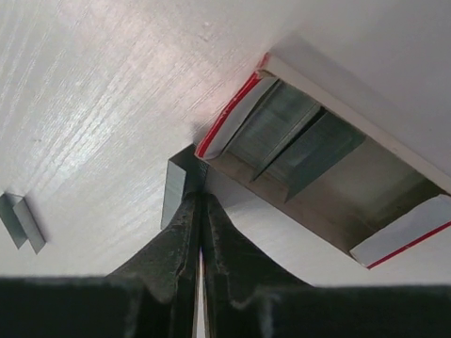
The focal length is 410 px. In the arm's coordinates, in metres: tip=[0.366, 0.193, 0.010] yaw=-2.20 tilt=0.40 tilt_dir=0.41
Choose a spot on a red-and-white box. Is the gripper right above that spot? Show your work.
Red-and-white box: pixel (409, 230)
Spot straight below the gripper: (201, 200)
Error right in the picture ~ 0.066 m
Error up in the picture ~ 0.020 m (measured in the arm's xy plane; from this camera angle, the point appears below the landing spot)
Picture right, in the arm's axes = (cos(yaw), sin(yaw)) = (cos(-2.20), sin(-2.20)) = (-0.589, -0.808)
Picture up, in the arm's axes = (-sin(yaw), cos(yaw)) = (0.808, -0.589)
Move = error right * picture right + error up * picture up = 0.066 * (-0.589, -0.808) + 0.020 * (0.808, -0.589) = (-0.023, -0.065) m
Goal = tip + move = (0.366, 0.193) + (-0.023, -0.065) = (0.343, 0.128) m
Distance to move = sqrt((-0.023)**2 + (-0.065)**2) = 0.069 m
Lined up (within 0.02 m)? 0.069 >= 0.02, so no
